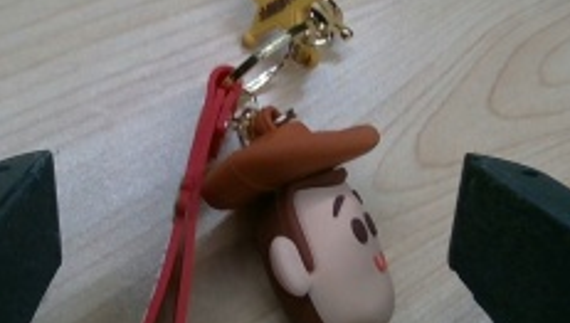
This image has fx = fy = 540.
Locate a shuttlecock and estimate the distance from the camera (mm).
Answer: Can't see any shuttlecock
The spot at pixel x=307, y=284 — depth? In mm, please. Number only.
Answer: 156
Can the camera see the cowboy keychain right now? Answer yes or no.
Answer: Yes
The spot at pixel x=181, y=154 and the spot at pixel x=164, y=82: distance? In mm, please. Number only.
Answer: 28
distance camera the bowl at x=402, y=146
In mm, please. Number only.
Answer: Not in frame
